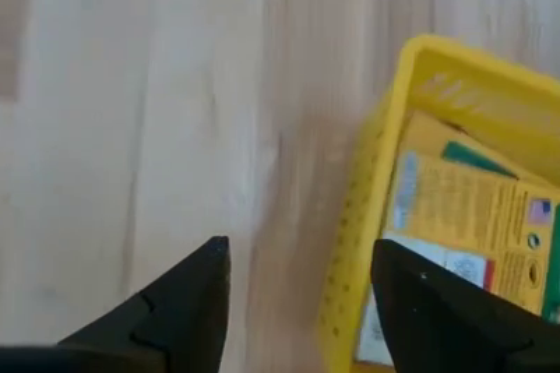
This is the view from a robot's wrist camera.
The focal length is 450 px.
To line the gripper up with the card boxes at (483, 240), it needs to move 65 mm right.
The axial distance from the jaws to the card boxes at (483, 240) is 41 mm.
